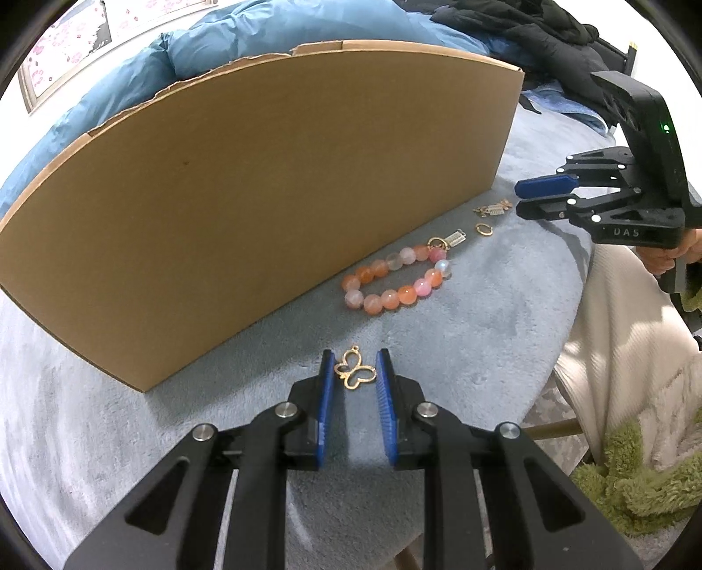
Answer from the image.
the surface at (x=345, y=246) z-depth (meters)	0.133
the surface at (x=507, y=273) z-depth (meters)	0.146
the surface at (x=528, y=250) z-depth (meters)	0.158
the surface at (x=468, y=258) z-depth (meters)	0.153
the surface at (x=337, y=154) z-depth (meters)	0.089
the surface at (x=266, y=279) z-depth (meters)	0.114
